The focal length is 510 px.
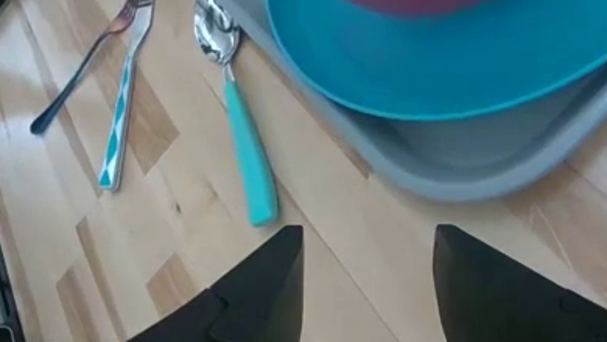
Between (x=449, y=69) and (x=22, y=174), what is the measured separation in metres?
0.437

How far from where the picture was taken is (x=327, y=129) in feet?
1.053

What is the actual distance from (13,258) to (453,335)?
0.499 metres

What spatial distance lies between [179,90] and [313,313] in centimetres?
21.4

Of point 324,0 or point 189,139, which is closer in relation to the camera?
point 324,0

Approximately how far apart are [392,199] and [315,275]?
0.214 ft

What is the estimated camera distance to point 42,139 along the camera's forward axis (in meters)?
0.511

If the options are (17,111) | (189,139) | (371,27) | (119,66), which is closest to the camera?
(371,27)

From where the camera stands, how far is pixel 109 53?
1.575 ft

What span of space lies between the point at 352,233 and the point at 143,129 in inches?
8.60

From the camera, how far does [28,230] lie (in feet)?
1.588

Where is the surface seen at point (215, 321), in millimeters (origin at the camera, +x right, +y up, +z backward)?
(-11, -19, -65)

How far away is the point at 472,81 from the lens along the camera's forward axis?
26.7 centimetres

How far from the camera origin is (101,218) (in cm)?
42.5

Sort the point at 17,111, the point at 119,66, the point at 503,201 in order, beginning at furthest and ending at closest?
the point at 17,111 → the point at 119,66 → the point at 503,201

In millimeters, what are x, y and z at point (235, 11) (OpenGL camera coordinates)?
(-48, 114, -362)

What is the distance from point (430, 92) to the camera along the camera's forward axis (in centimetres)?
27.6

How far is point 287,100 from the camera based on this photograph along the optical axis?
1.131 feet

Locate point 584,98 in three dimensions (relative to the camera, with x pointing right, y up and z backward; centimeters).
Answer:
(13.0, 3.3, -22.7)

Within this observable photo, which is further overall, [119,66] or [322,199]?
[119,66]

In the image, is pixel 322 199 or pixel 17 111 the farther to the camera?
pixel 17 111

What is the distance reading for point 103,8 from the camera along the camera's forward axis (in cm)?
50.7

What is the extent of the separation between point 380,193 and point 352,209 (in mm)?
20
